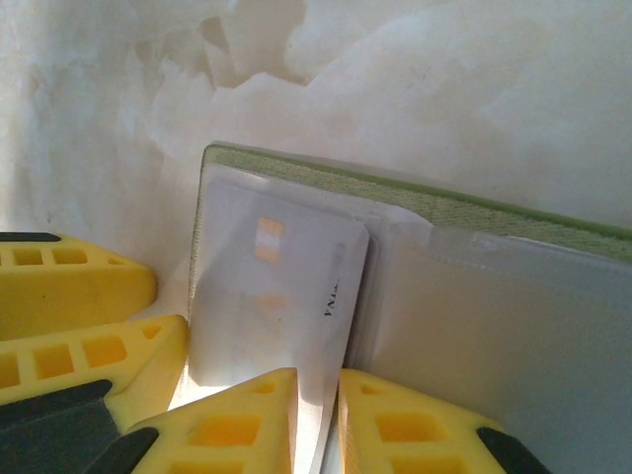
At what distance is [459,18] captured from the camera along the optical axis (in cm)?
7.5

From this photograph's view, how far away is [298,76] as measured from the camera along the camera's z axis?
9.9 cm

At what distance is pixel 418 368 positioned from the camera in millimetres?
86

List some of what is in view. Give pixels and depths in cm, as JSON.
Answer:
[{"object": "pocketed credit card", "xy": [276, 286], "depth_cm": 10.8}]

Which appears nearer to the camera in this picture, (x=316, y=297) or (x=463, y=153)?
(x=463, y=153)

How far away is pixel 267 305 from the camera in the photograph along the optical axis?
11.0 centimetres

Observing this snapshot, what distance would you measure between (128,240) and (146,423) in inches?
4.14

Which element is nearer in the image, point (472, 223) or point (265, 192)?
point (472, 223)

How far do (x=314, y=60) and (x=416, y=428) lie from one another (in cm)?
8.5

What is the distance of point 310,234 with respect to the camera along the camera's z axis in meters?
0.099

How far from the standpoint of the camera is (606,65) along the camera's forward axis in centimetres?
6.3

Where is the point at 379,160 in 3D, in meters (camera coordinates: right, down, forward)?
(0.014, -0.018, 0.088)

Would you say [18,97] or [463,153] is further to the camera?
[18,97]

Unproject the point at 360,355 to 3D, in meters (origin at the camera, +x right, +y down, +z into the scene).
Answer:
(0.011, 0.028, 0.094)

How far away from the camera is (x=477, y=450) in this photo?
58 mm

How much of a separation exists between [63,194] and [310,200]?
14.7 cm

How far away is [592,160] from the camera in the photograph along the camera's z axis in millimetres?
66

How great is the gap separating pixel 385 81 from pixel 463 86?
1.7 centimetres
